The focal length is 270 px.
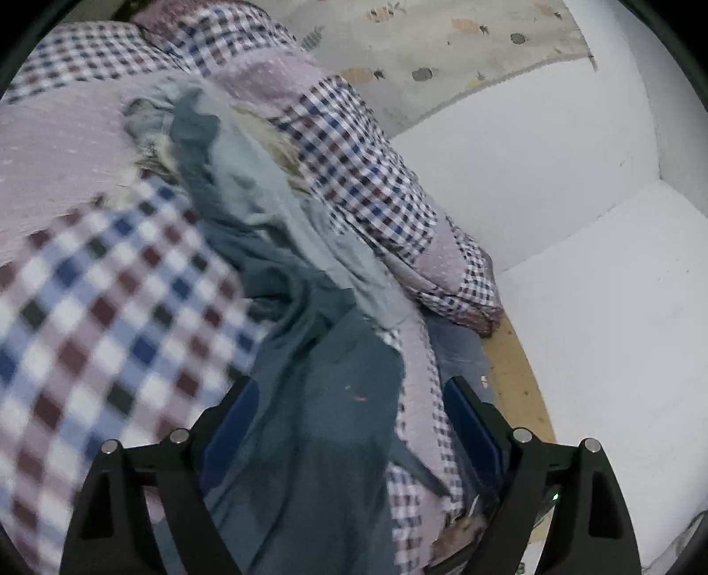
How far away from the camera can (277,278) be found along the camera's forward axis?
336 mm

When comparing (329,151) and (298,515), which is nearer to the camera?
(298,515)

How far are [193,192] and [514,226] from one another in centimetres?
157.9

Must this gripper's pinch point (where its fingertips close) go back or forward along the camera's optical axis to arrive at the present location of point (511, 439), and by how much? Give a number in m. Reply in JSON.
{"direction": "back", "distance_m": 0.065}

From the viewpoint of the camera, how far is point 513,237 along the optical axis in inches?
53.90

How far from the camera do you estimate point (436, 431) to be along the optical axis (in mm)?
751

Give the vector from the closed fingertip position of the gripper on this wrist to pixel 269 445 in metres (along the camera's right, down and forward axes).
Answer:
(-0.083, 0.110, 0.120)

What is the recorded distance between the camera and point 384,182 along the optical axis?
749 mm

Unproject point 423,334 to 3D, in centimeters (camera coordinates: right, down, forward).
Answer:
(30.5, 10.9, 108.6)

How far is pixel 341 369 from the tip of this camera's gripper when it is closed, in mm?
328

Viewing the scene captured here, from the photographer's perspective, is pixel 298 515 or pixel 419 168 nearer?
pixel 298 515

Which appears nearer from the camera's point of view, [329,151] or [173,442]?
[173,442]

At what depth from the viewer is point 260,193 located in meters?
0.376

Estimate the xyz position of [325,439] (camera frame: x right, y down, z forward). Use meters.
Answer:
(-0.031, 0.175, 0.331)

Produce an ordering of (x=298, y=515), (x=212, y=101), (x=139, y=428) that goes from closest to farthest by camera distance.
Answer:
(x=139, y=428), (x=298, y=515), (x=212, y=101)

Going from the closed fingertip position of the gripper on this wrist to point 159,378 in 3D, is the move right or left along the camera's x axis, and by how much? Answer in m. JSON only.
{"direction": "left", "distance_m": 0.162}

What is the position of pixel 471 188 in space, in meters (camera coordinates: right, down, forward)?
(0.623, -0.605, 1.190)

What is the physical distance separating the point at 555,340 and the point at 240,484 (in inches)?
58.31

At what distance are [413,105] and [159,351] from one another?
1256 mm

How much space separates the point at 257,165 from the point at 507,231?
145.3 cm

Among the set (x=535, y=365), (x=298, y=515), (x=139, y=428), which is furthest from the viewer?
(x=535, y=365)

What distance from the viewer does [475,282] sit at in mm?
1055

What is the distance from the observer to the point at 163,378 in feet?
0.622

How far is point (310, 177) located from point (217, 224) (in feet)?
1.556

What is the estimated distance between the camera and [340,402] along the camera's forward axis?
0.405 m

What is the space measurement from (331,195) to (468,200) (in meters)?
0.861

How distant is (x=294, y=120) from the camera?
57.4 centimetres
